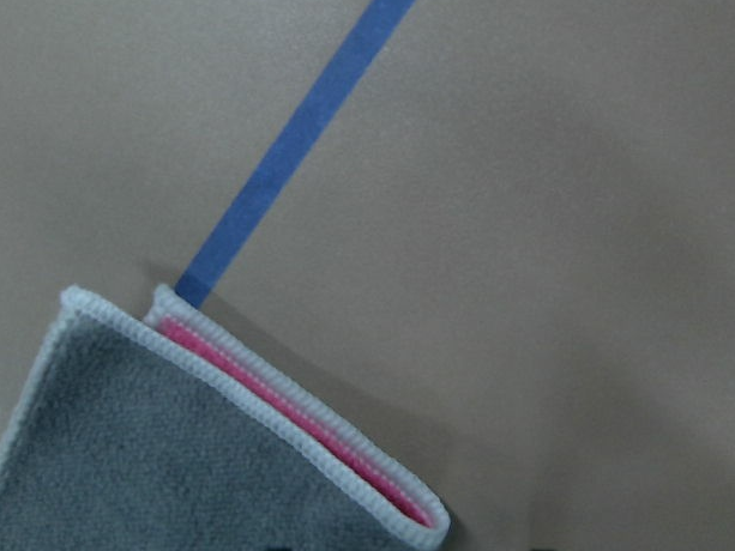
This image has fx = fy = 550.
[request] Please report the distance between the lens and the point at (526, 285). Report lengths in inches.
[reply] 5.9 inches
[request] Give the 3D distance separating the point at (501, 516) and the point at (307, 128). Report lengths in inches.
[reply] 4.8 inches
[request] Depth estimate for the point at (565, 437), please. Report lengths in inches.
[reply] 6.0 inches
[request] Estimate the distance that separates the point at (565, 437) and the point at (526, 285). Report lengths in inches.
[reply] 1.7 inches
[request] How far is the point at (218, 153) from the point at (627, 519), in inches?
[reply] 6.1 inches
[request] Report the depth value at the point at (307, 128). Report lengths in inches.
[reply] 6.3 inches
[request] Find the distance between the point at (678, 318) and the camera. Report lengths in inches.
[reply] 5.7 inches
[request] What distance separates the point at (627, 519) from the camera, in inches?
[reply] 5.9 inches
